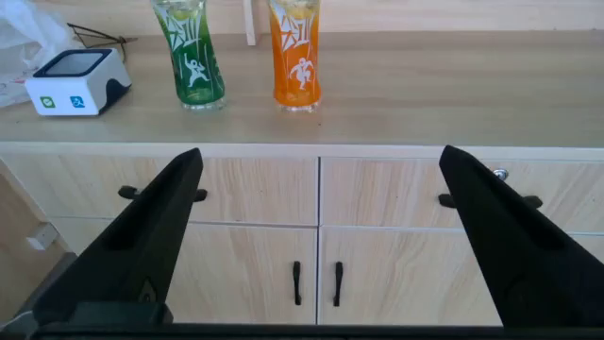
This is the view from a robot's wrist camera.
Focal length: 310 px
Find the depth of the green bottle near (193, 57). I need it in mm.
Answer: 398 millimeters
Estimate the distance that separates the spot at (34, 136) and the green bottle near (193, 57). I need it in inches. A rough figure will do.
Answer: 10 inches
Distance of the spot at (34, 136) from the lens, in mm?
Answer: 424 millimeters
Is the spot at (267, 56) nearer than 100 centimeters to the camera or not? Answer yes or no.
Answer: yes
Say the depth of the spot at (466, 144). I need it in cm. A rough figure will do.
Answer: 38 centimeters
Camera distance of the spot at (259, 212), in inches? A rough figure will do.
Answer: 16 inches
